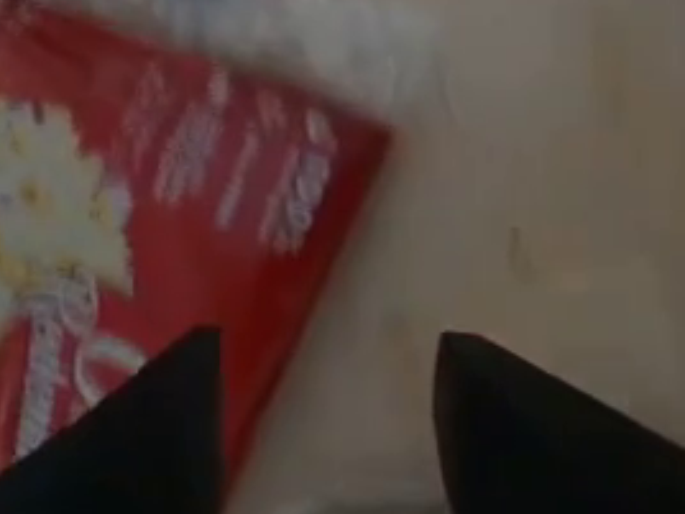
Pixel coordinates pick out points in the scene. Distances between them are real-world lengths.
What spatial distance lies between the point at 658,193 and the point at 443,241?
3.6 centimetres

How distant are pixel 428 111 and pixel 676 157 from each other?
0.134 ft

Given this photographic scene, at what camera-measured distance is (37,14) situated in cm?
15.1

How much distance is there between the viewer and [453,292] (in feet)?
0.487

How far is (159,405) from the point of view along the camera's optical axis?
0.260 feet

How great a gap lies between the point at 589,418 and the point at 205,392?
0.125ft

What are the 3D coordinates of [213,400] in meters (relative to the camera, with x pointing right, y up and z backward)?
(-0.014, -0.016, -0.090)

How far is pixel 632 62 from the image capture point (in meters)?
0.139

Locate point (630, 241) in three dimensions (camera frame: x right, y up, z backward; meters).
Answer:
(0.047, 0.003, -0.141)

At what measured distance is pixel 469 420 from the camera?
0.306 feet

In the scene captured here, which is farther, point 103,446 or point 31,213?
point 31,213

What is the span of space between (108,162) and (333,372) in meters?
0.057

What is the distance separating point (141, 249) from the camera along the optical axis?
0.487 feet

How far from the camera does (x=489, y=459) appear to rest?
0.089m

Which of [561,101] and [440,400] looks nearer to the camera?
[440,400]

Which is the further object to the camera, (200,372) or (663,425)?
(663,425)

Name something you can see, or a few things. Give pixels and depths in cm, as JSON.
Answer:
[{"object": "red packet", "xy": [57, 272], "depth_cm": 15.3}]

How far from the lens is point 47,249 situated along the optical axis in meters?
0.153
